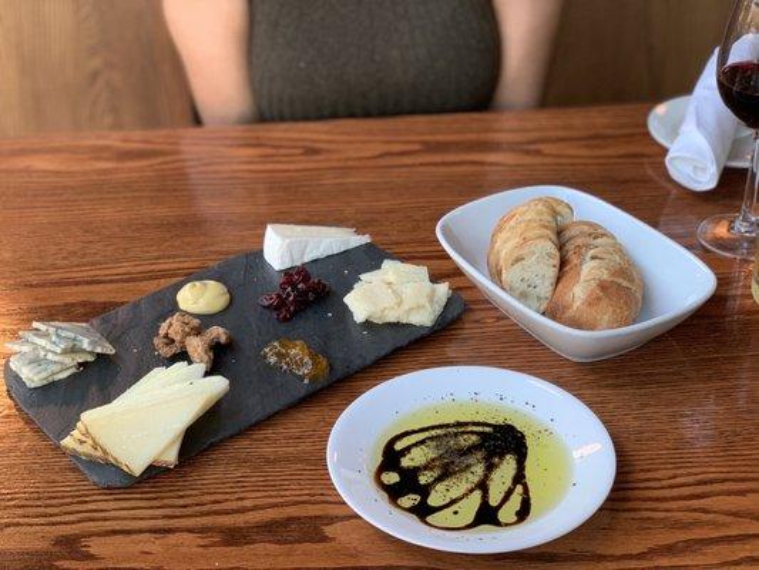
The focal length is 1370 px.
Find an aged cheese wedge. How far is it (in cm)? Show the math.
Pixel: (150, 421)
Edge pixels: (97, 446), (228, 384)
Span in the image = √((228 − 97)² + (446 − 384)²) = 145 px
Physical span ≈ 8.6 cm
Distance = focal length × physical span ÷ span in the image = 1370 × 8.6 ÷ 145 = 81.3 cm
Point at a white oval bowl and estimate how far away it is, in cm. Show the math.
Pixel: (641, 245)
Edge pixels: (436, 231), (704, 302)
Span in the image = √((704 − 436)² + (302 − 231)²) = 277 px
Physical span ≈ 19.1 cm
Distance = focal length × physical span ÷ span in the image = 1370 × 19.1 ÷ 277 = 94.5 cm
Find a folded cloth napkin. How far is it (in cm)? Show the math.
Pixel: (702, 136)
Edge pixels: (692, 188), (715, 50)
Span in the image = √((715 − 692)² + (188 − 50)²) = 140 px
Physical span ≈ 11.2 cm
Distance = focal length × physical span ÷ span in the image = 1370 × 11.2 ÷ 140 = 109.6 cm
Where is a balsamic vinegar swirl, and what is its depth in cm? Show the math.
Pixel: (457, 472)
Edge pixels: (378, 466), (526, 478)
Span in the image = √((526 − 378)² + (478 − 466)²) = 148 px
Physical span ≈ 8.7 cm
Distance = focal length × physical span ÷ span in the image = 1370 × 8.7 ÷ 148 = 80.5 cm
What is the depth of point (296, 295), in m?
0.943
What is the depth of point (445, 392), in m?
0.852
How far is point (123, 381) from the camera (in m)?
0.877
